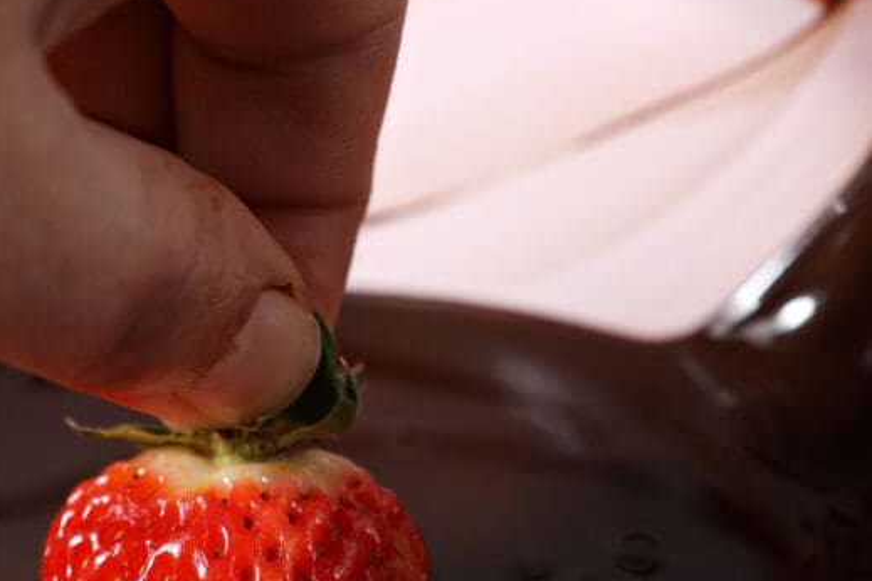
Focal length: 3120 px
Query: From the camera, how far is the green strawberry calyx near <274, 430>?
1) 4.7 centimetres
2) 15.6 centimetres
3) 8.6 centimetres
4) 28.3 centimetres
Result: 4
